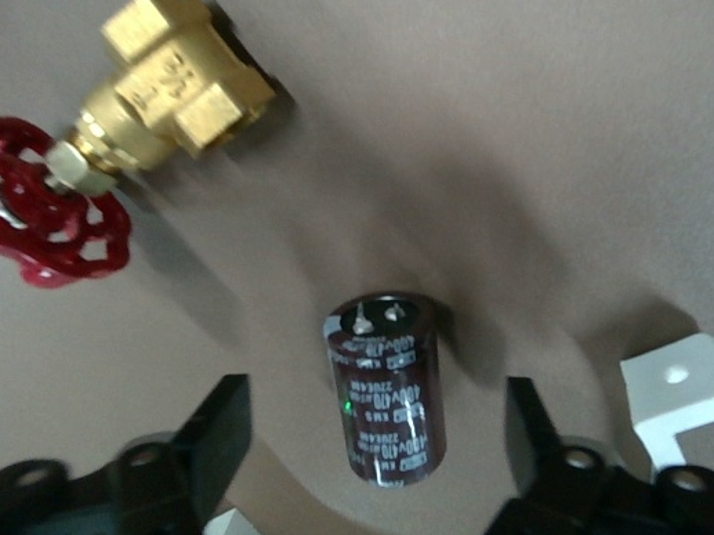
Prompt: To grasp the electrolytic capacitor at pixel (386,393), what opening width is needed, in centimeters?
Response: 2.7 cm

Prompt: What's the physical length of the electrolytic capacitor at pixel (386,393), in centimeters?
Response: 5.3 cm

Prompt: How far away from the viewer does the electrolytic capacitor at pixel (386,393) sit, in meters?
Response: 0.137 m

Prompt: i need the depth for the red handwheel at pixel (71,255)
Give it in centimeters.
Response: 13.1 cm

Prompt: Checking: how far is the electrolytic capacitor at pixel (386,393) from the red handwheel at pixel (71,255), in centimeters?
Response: 8.5 cm

